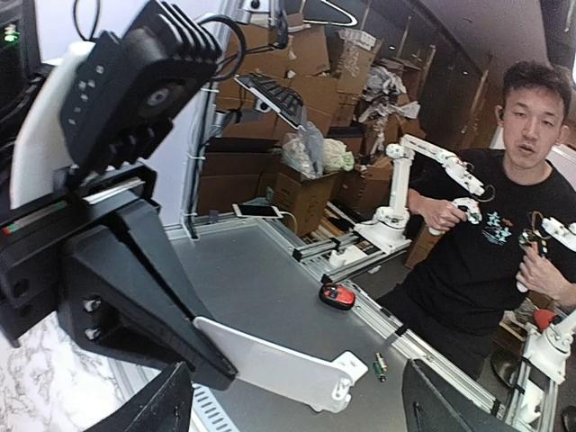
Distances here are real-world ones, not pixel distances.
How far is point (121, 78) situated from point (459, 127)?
194.24 inches

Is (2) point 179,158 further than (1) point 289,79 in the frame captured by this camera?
No

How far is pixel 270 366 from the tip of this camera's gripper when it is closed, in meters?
0.01

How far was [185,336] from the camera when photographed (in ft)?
0.33

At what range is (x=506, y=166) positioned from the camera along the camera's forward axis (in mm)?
694

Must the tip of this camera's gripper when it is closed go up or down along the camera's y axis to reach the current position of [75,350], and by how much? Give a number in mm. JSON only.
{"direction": "down", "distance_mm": 155}

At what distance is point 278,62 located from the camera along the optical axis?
6.783 feet

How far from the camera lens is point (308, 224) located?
2361mm

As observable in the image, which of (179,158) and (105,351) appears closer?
(105,351)

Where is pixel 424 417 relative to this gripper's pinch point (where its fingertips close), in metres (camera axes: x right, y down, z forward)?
(0.040, 0.008, -0.018)

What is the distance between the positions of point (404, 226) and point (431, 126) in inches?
140.76

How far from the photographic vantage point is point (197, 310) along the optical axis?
11.1 centimetres

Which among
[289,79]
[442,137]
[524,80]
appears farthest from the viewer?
[442,137]

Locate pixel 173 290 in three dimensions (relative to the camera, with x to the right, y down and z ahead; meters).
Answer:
(-0.046, 0.026, 0.109)

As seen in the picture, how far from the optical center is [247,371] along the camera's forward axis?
0.10 m

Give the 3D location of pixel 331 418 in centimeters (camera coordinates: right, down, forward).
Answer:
(6.1, 31.1, 41.4)

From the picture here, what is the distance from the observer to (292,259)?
0.78 meters

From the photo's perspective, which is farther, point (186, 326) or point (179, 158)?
point (179, 158)

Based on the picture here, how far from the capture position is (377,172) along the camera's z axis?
3.03m

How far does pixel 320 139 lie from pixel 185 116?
58.78 inches

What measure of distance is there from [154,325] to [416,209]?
0.89m

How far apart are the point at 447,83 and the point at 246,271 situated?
4260 millimetres

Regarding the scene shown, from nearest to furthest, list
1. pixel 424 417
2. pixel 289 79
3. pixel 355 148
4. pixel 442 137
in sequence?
pixel 424 417 → pixel 289 79 → pixel 355 148 → pixel 442 137

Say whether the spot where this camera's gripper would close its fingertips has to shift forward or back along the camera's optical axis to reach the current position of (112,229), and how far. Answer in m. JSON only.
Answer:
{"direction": "forward", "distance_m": 0.023}

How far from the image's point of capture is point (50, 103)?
7.0 centimetres

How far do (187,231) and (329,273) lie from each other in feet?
1.23

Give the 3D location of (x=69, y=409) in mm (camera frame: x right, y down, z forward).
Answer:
(-317, 265, 292)
